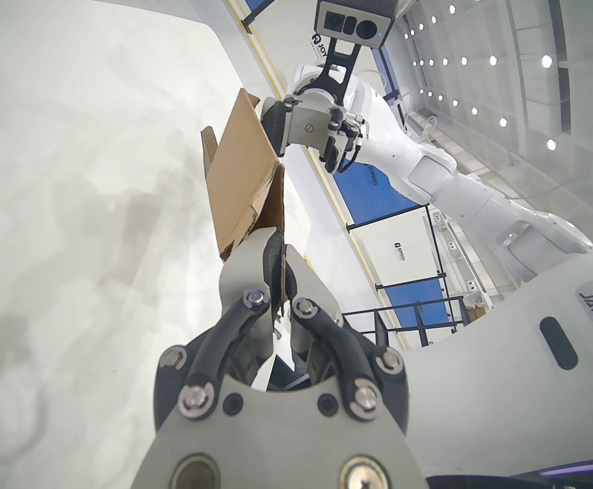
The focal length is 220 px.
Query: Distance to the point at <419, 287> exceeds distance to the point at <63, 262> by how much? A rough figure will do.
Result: About 132in further away.
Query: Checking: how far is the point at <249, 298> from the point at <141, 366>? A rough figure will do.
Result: Looks like 8in.
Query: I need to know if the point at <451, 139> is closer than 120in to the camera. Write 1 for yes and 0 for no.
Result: 0
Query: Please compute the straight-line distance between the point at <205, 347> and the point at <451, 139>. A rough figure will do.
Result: About 285in.
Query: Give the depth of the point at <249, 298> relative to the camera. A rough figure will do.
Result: Depth: 3in.
